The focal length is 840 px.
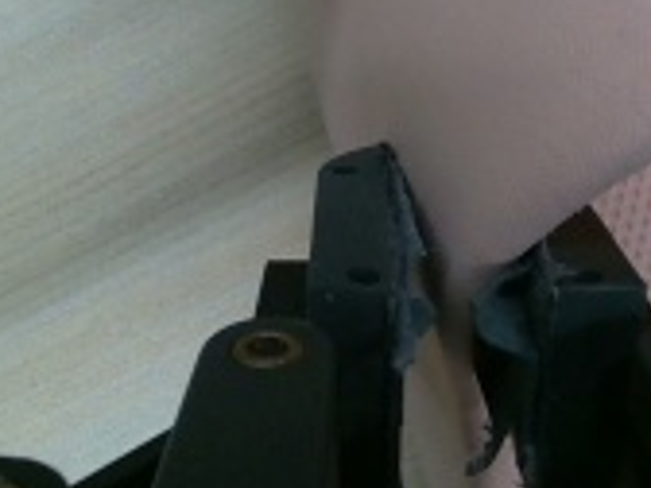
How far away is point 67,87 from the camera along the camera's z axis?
0.478 feet

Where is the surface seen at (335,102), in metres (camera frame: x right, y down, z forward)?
(0.001, -0.021, 0.121)

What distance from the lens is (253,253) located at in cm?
14.6

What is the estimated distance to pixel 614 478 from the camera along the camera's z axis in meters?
0.081

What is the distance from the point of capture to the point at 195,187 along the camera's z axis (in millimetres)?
146

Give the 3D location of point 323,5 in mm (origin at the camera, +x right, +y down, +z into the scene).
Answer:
(0, -35, 123)

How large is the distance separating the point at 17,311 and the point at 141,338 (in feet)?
0.072

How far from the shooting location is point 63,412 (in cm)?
15.0

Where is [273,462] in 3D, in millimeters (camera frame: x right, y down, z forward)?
(-4, 16, 63)

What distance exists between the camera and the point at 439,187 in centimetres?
9.2

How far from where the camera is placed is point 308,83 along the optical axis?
0.143 m

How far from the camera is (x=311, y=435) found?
6.5 cm

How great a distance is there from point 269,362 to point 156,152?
8.1 cm

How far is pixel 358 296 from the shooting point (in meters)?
0.078
